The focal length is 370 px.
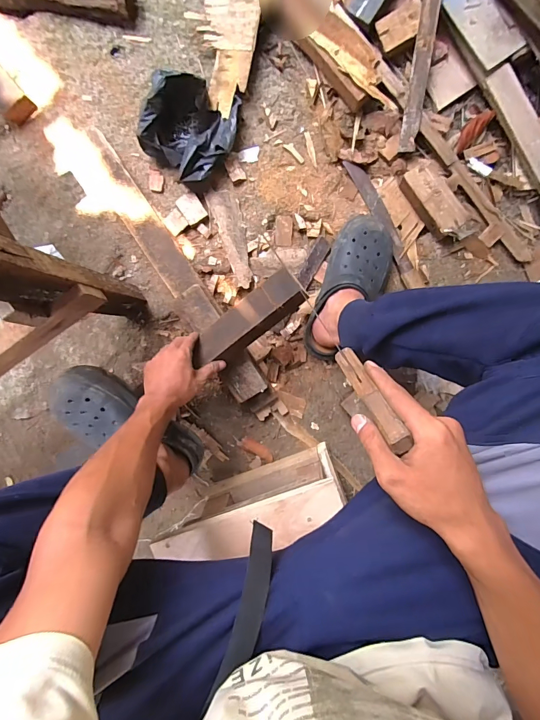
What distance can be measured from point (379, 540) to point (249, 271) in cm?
54.2

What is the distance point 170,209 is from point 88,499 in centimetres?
59.2

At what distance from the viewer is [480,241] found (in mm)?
704

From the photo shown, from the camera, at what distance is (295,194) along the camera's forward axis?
72.7 cm

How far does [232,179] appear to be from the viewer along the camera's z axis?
71.9cm

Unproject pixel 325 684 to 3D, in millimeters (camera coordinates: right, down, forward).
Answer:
(38, 225, 254)

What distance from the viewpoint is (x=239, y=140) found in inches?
28.36

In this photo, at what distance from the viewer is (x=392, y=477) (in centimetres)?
29.0

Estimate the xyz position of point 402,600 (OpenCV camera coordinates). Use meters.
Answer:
(0.122, 0.222, 0.337)

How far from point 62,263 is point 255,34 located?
0.567 m

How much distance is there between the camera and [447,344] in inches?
16.28

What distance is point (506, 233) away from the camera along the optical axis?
699mm

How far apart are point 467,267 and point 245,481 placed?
2.009 feet

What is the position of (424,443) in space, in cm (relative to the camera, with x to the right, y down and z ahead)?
(12.1, 6.5, 28.5)

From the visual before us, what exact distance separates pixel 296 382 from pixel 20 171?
2.291 ft

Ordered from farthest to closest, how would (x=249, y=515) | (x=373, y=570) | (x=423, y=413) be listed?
(x=249, y=515) > (x=373, y=570) > (x=423, y=413)

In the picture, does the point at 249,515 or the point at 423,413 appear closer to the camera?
the point at 423,413

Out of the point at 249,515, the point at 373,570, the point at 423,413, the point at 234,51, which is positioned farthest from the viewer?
the point at 234,51

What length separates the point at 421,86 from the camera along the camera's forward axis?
0.663 metres

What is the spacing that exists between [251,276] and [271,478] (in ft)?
1.329

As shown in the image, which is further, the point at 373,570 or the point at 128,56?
the point at 128,56

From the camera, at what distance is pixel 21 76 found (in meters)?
0.723

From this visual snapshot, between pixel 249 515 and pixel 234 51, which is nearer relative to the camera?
pixel 249 515
